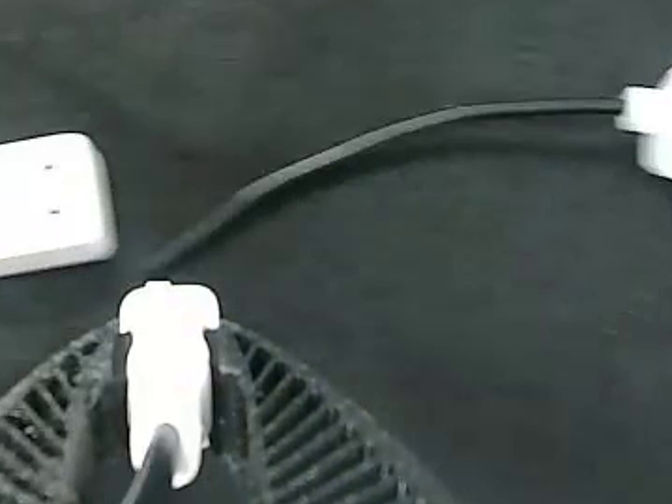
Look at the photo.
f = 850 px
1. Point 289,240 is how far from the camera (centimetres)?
22.0 cm
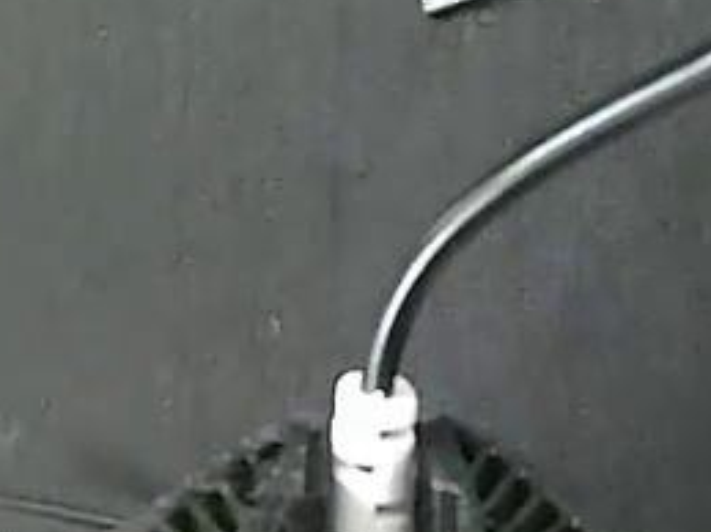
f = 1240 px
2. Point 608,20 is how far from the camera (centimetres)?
25.3 cm
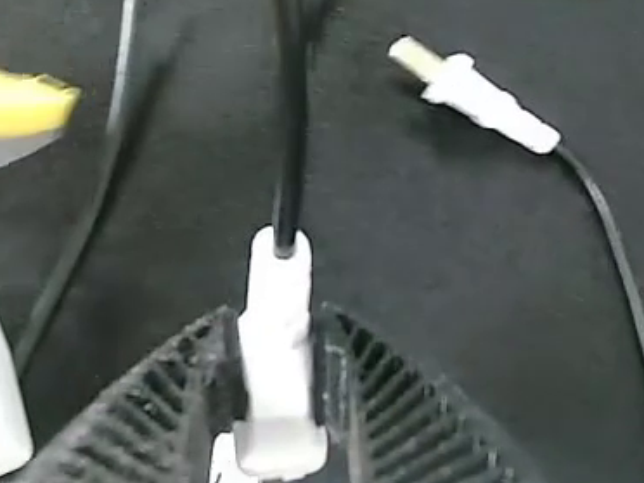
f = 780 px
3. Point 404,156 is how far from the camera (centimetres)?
23.0 cm
